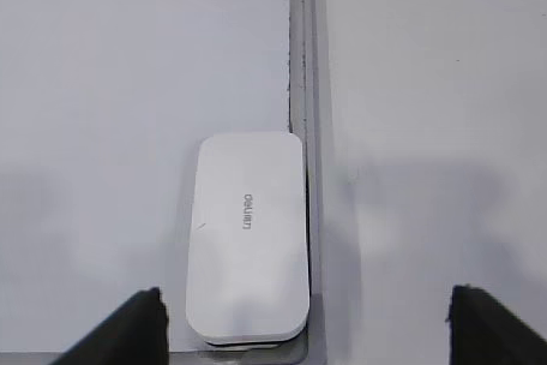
Q1. Could a parallel gripper set to 5 inches close around the broad white eraser seen at 250,264? Return a boolean.
A1. True

Q2. Estimate the camera's range to the broad white eraser seen at 250,264. Answer in inches. Just the number.
A2. 11.6

